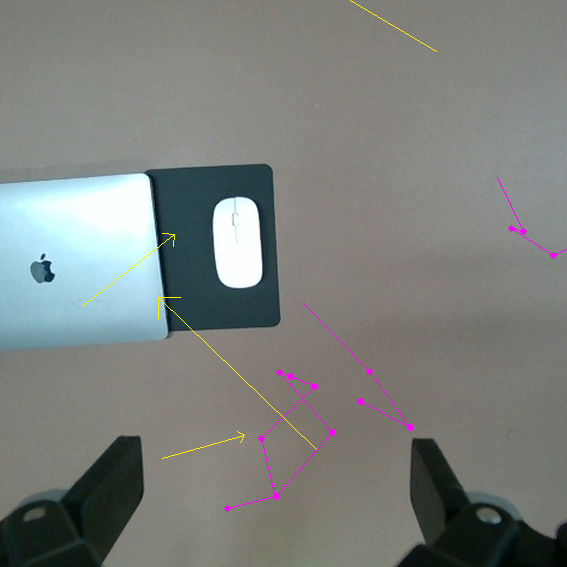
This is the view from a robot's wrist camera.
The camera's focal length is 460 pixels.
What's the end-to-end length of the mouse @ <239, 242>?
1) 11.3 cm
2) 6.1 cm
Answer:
1
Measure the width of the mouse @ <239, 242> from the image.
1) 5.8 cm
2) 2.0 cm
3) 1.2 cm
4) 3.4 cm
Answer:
1
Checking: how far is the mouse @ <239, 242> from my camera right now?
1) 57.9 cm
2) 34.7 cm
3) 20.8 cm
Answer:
1
